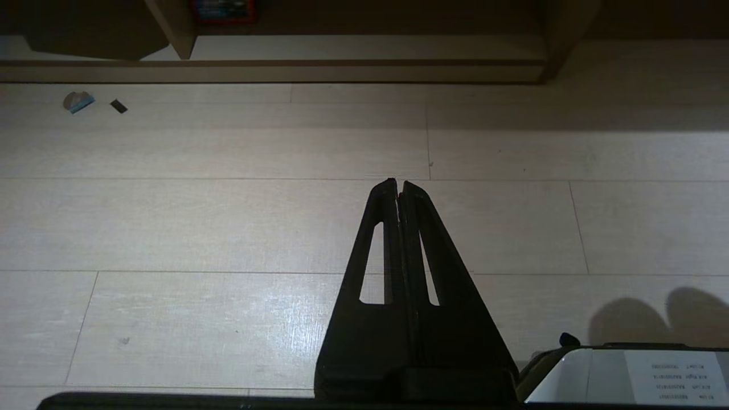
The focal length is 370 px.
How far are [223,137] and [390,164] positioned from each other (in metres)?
0.371

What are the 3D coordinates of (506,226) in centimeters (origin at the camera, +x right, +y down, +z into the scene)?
(27.7, 3.7, 72.6)

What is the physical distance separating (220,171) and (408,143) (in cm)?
40.1

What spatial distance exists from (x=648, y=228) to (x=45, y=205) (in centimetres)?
121.6

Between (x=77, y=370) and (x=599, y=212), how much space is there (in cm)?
100.6

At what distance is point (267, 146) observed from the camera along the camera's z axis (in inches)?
31.46

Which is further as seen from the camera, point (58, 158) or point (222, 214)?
point (58, 158)

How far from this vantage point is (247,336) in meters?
0.646

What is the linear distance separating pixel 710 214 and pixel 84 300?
3.998 ft

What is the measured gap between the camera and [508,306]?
26.21 inches

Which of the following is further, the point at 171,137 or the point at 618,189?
the point at 171,137

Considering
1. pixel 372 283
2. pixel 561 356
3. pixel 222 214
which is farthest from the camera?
pixel 222 214

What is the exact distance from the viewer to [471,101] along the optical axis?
2.760 feet

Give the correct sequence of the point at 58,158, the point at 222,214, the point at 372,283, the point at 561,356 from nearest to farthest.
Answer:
the point at 561,356, the point at 372,283, the point at 222,214, the point at 58,158

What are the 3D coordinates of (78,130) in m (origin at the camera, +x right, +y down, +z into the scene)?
(-0.640, -0.172, 0.819)

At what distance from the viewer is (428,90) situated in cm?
85.3

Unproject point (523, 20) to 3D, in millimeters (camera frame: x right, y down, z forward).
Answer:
(353, -419, 825)

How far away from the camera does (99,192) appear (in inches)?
29.97

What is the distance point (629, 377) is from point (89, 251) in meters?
0.886

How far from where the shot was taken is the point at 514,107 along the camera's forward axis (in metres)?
0.833

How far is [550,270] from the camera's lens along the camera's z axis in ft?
2.266

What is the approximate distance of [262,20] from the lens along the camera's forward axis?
2.748 feet
